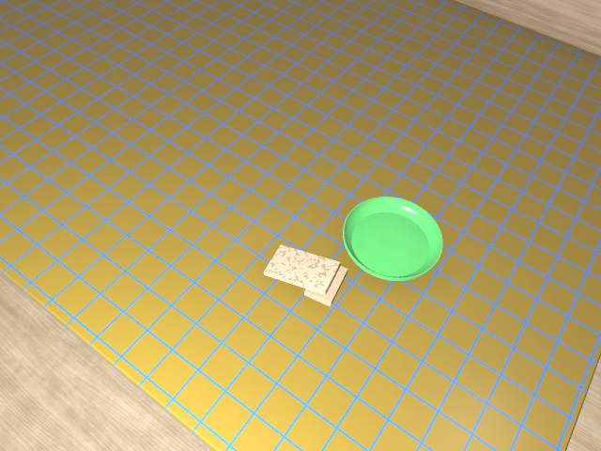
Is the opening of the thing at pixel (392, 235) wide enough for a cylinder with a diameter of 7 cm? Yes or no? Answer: Yes
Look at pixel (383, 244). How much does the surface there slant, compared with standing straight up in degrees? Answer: 90°
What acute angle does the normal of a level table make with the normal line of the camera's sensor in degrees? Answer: 36°
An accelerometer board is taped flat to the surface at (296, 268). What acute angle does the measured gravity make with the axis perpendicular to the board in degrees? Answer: 12°
